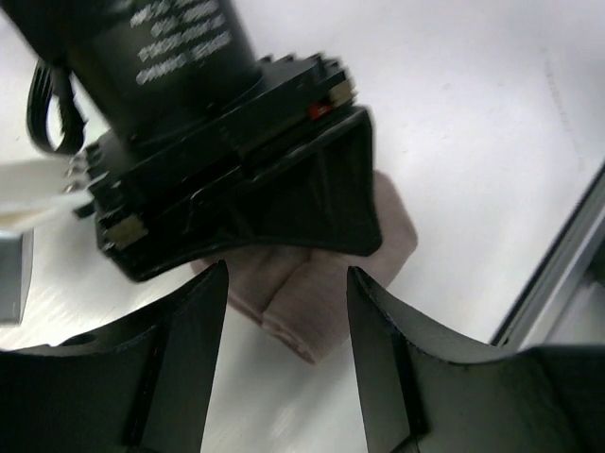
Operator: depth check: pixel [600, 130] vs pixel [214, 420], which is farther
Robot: Pixel [600, 130]
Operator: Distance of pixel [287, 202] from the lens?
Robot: 5.6 inches
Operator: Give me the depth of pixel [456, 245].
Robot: 9.0 inches
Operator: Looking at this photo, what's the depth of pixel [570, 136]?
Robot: 10.4 inches
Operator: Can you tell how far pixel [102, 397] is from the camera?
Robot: 2.3 inches
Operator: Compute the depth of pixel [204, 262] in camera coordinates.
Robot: 7.3 inches
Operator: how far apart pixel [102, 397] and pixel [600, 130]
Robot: 13.6 inches
